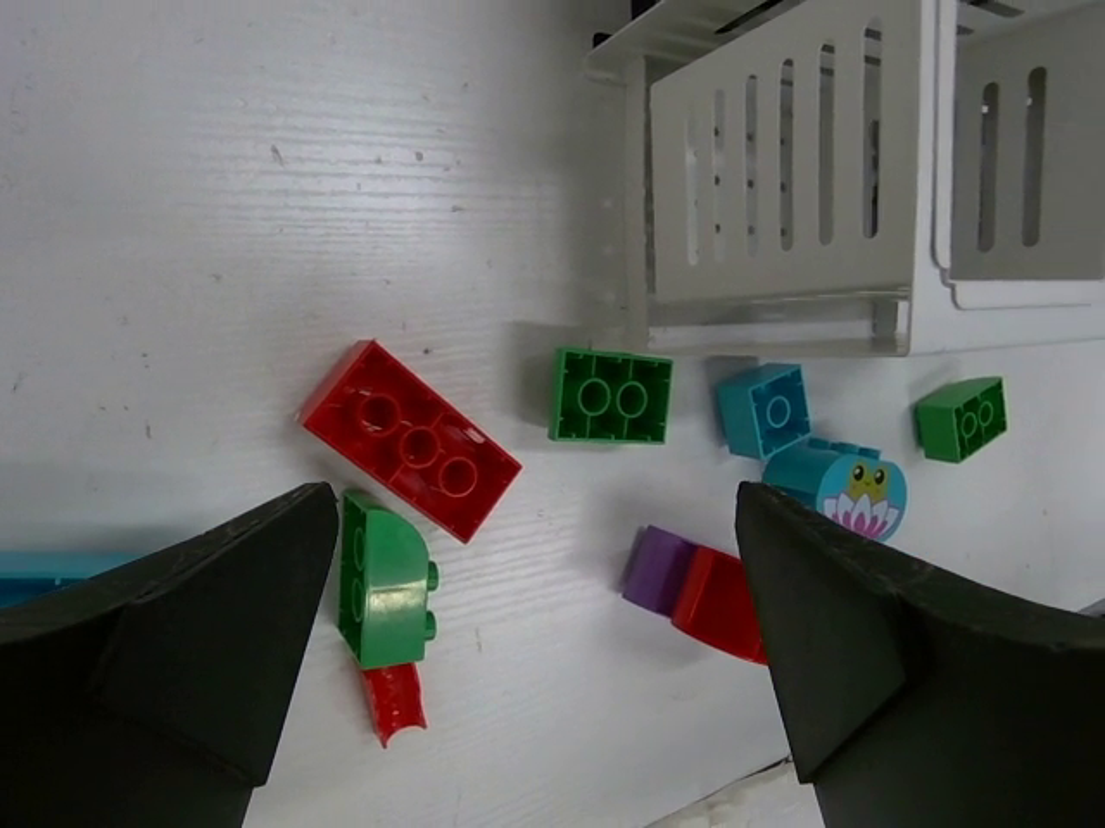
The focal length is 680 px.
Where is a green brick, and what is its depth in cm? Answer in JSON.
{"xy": [612, 397], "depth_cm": 24.1}
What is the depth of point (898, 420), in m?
0.355
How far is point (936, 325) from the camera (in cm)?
14.9
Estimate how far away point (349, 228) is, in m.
0.210
